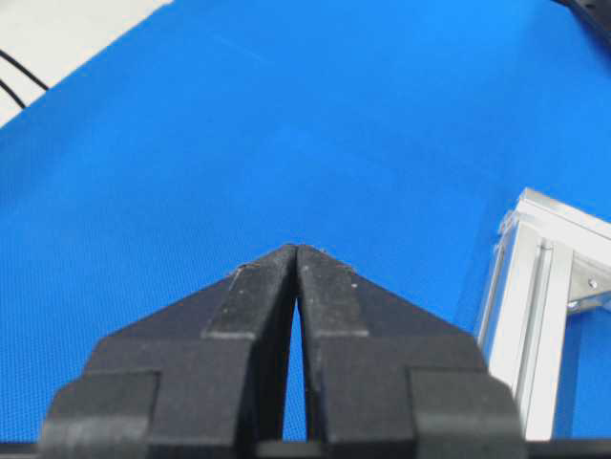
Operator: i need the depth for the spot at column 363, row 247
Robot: 296mm.
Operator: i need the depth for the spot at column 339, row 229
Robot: 299mm.
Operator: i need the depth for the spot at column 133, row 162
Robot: 302mm.
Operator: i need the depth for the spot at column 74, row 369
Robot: 236mm.
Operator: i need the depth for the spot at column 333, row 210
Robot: 304mm.
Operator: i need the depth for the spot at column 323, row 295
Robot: 106mm.
